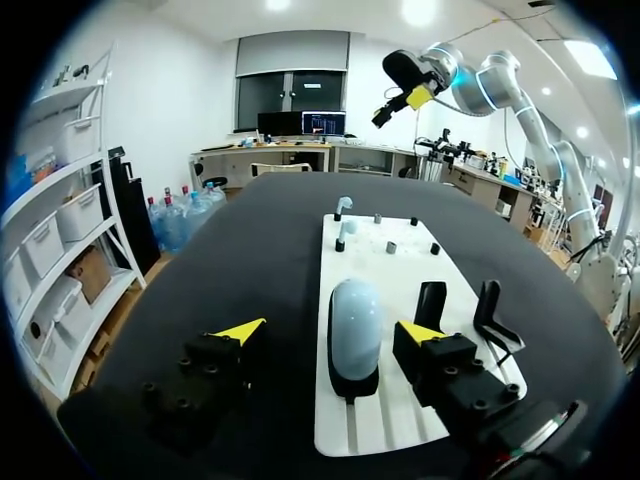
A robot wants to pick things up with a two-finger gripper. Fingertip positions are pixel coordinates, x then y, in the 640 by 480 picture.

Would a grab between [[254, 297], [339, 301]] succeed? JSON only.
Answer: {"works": false, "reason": "finger_hits_object"}

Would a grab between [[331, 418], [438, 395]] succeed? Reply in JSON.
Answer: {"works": false, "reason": "misses"}

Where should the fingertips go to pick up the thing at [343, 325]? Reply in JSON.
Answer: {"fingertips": [[307, 349], [394, 344]]}

